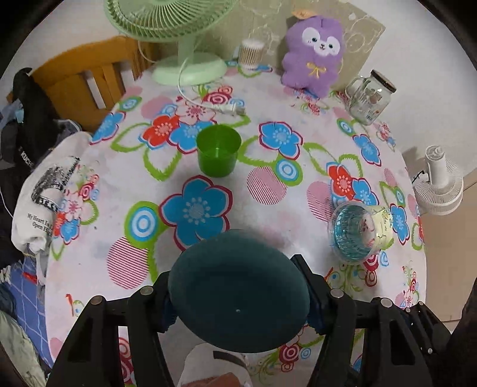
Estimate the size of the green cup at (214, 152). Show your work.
Actual span ≈ 6.6 cm
Endpoints: (208, 176), (223, 124)
Apparent span = √((223 - 208)² + (176 - 124)²) = 54 px
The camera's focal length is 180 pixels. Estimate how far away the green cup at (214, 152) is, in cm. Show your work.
Distance from the camera = focal length × actual span / apparent span = 180 × 6.6 / 54 = 22.0 cm
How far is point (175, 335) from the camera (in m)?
0.153
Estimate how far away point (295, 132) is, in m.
0.285
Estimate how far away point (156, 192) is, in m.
0.209
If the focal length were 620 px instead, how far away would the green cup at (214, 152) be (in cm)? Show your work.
Distance from the camera = focal length × actual span / apparent span = 620 × 6.6 / 54 = 75.8 cm
